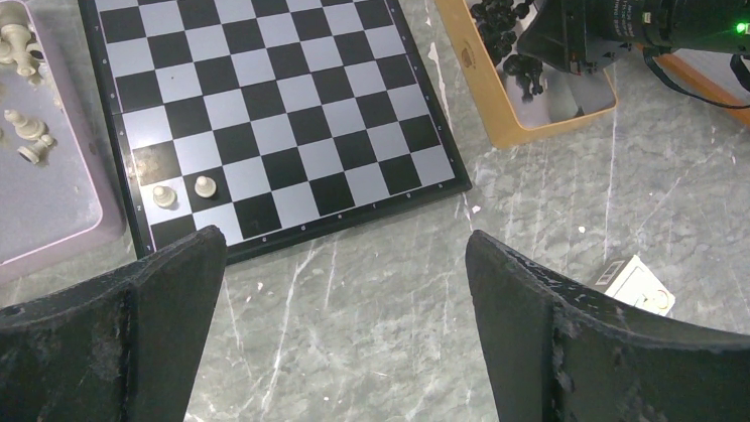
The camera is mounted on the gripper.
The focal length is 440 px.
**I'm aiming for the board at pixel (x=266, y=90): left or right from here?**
My answer: left.

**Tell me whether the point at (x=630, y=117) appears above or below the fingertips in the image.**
In the image, the point at (x=630, y=117) is above the fingertips.

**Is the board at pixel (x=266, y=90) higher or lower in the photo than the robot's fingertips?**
In the photo, the board at pixel (x=266, y=90) appears higher than the robot's fingertips.

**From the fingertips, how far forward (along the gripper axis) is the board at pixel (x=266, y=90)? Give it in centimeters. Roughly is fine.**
Still 22 cm.

